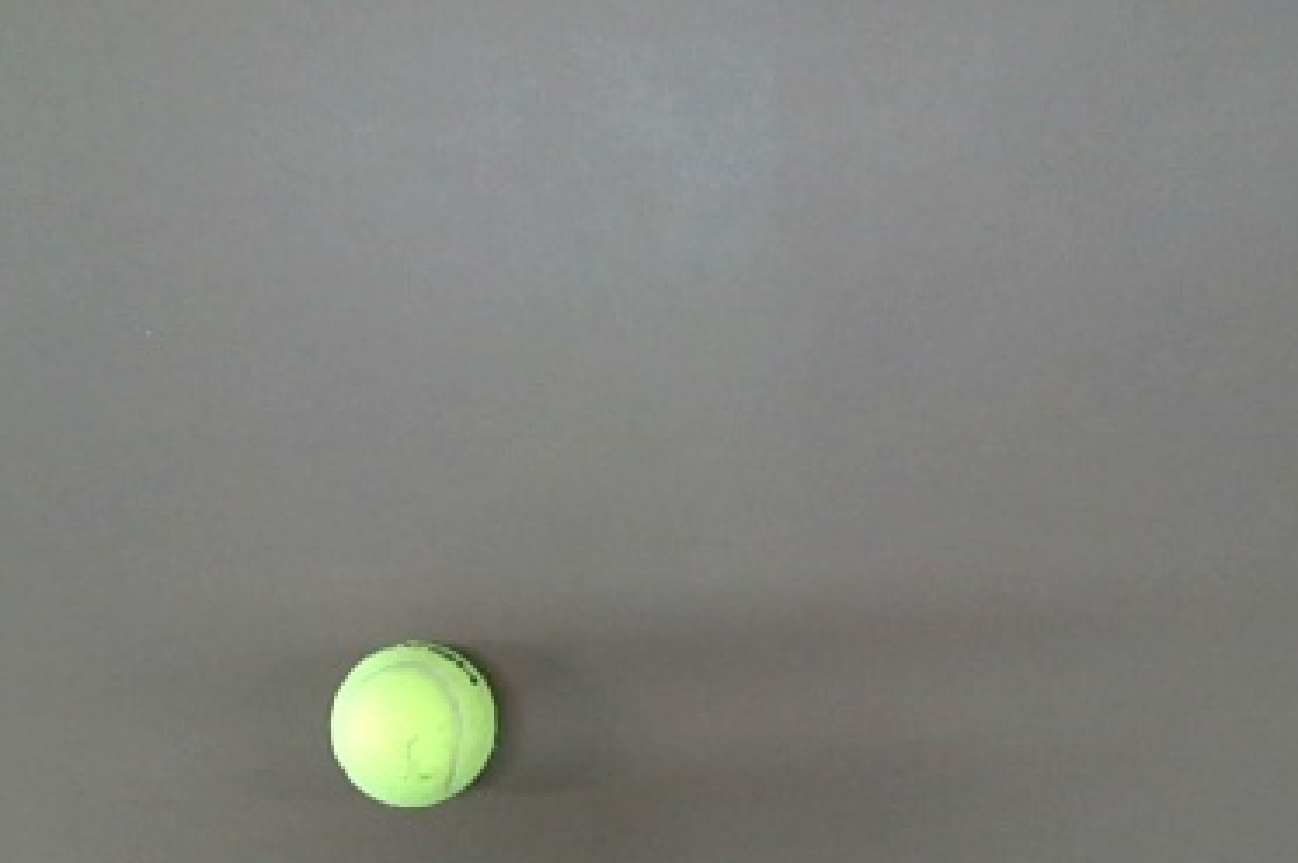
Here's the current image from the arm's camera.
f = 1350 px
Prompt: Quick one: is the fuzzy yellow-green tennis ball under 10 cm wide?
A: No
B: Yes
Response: B

